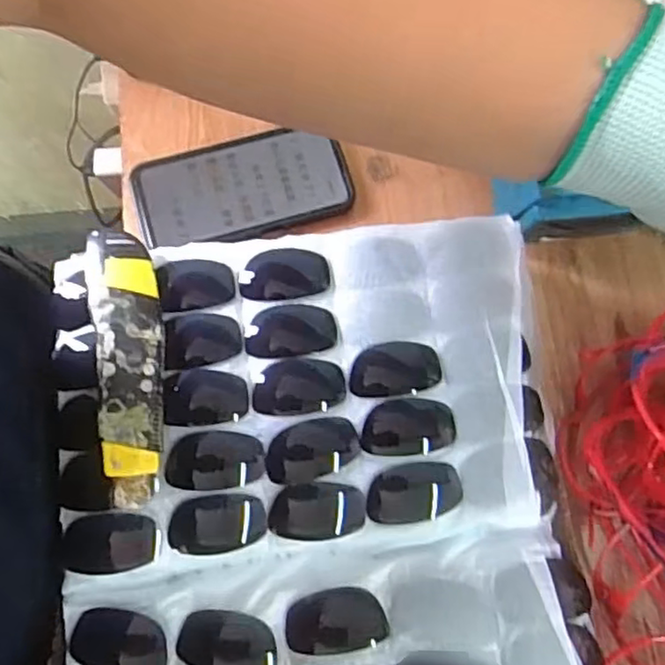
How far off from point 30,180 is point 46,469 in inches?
32.70

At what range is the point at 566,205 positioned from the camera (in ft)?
1.38

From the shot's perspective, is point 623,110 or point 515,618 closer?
point 623,110

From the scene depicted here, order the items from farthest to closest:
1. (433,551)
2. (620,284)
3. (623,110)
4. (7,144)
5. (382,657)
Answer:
(7,144), (620,284), (433,551), (382,657), (623,110)

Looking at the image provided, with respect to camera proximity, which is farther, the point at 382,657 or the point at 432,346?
the point at 432,346

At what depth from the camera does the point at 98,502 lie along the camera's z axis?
1.204 feet

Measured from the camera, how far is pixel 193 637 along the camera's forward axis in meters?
0.37

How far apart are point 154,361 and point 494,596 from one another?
232mm

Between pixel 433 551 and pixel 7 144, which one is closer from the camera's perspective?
pixel 433 551

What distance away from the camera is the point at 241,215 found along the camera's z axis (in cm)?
49.2

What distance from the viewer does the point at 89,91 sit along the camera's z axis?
24.23 inches

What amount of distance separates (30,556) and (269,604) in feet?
0.43

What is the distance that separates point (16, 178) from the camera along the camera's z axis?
1.04m

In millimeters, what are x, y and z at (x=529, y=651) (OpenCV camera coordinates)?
(107, 172, 347)

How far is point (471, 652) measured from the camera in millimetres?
347

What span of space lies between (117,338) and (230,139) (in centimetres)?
21.9

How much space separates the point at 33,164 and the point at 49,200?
0.367 feet

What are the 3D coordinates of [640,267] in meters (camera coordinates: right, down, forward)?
(0.245, -0.051, 0.509)

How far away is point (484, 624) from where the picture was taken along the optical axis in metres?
0.35

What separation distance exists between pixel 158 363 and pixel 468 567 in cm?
21.2

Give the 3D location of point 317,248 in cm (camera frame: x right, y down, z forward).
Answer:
(-0.9, -5.3, 40.2)

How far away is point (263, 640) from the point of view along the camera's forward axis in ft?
1.23

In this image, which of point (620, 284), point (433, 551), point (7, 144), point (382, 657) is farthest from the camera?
point (7, 144)
